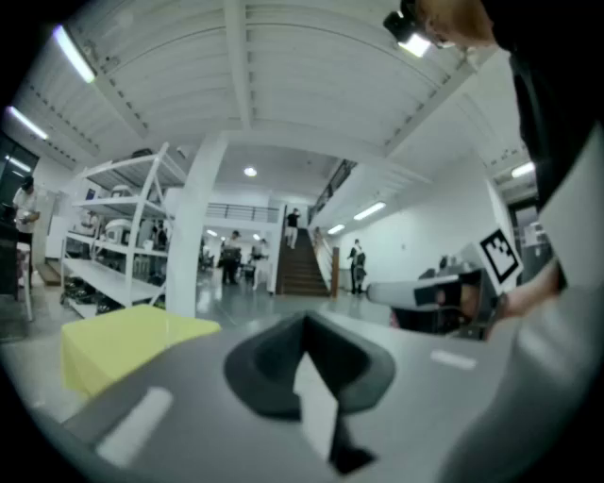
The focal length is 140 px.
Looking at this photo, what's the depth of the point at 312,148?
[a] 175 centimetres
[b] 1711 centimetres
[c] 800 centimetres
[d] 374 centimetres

a

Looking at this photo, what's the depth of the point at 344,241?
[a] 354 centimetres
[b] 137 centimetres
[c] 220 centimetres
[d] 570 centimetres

d

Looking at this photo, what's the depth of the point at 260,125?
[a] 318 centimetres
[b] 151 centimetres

b

